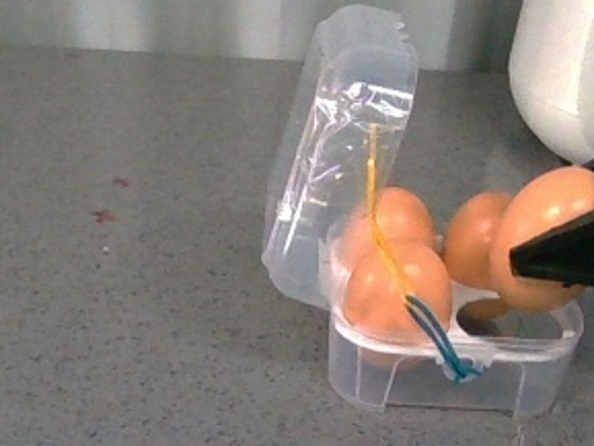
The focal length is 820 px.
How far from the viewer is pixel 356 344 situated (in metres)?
0.313

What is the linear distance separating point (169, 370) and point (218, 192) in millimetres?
183

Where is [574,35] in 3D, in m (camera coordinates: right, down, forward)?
(0.170, -0.114, 0.526)

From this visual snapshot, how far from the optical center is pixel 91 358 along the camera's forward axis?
13.53 inches

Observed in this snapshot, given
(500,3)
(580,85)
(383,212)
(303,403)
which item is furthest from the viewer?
(500,3)

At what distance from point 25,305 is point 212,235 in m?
0.115

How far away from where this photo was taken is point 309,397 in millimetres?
329

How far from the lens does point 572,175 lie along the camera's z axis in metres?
0.306

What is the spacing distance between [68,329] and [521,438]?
19.9 centimetres

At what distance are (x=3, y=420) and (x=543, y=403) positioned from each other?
0.214 metres

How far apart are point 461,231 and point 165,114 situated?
329 millimetres

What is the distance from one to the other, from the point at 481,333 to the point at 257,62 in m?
0.483

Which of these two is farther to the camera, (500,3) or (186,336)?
(500,3)

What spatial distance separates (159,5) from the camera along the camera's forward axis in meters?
0.753

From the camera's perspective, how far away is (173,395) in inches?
12.77

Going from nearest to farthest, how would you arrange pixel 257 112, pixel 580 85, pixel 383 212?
1. pixel 383 212
2. pixel 580 85
3. pixel 257 112

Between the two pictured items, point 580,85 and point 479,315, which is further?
point 580,85

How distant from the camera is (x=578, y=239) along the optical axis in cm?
28.3

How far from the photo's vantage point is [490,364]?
1.022 ft

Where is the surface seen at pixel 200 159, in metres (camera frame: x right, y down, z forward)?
(-0.064, -0.041, 0.551)

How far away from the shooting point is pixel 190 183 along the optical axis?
511 millimetres

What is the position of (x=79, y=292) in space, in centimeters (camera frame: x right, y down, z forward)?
(-10.5, 3.4, 38.9)
